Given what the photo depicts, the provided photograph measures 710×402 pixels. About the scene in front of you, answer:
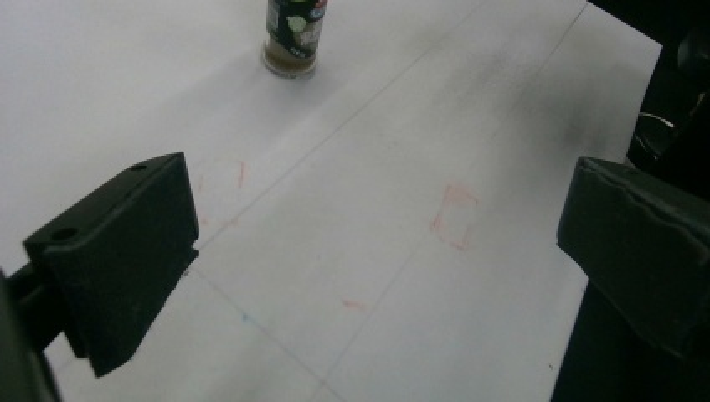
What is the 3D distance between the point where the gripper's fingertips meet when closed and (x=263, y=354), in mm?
115

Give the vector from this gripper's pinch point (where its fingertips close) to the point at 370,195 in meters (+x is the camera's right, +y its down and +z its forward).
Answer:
(0.005, 0.001, 0.129)

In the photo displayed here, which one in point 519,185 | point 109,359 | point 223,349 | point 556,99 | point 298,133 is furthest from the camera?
point 556,99

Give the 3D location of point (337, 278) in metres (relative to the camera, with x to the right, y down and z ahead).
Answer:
(-0.010, 0.043, 0.204)

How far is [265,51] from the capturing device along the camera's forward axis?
255 mm

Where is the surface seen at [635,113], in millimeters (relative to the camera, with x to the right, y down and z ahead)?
(290, -91, 373)

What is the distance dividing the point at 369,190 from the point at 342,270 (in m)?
0.059

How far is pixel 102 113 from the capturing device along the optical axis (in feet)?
0.710

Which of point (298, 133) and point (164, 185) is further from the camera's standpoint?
point (298, 133)

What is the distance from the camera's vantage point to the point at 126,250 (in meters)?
0.064

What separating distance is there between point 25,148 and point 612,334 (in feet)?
1.190

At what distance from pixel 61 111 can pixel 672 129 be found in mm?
528

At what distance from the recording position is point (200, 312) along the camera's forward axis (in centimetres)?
17.7

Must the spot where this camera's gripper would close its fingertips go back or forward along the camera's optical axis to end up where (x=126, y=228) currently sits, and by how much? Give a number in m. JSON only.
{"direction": "back", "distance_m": 0.044}

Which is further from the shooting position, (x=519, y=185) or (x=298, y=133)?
(x=519, y=185)

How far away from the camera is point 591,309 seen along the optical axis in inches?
9.36

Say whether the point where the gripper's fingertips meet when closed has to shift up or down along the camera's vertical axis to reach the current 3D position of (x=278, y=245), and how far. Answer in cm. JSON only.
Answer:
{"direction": "down", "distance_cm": 2.9}

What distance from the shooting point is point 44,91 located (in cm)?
21.3

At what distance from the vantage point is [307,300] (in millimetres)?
194

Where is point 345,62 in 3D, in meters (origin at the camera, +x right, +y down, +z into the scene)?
(-0.008, -0.112, 0.292)

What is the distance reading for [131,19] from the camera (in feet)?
0.842

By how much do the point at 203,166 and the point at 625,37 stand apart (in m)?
0.526

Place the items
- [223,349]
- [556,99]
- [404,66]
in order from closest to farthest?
[223,349]
[404,66]
[556,99]

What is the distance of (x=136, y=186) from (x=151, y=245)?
12 millimetres

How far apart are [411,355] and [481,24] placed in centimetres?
34.0

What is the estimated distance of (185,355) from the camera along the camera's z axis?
0.546 ft

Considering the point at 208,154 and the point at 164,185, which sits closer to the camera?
the point at 164,185
